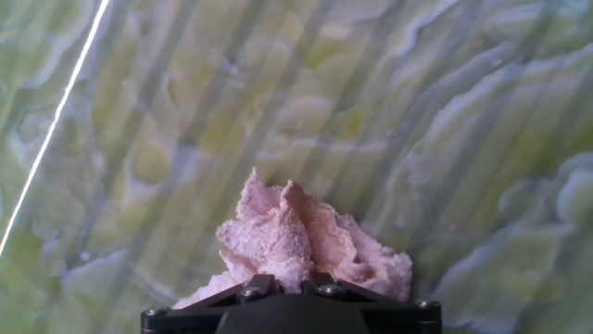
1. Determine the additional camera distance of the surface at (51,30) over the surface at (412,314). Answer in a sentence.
How much farther the surface at (51,30) is than the surface at (412,314) from the camera: 6.1 inches.
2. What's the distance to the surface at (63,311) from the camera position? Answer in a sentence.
Along the camera's viewing axis, the surface at (63,311) is 11.2 inches out.
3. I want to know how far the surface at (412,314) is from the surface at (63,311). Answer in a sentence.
The distance separating the surface at (412,314) and the surface at (63,311) is roughly 10.2 inches.
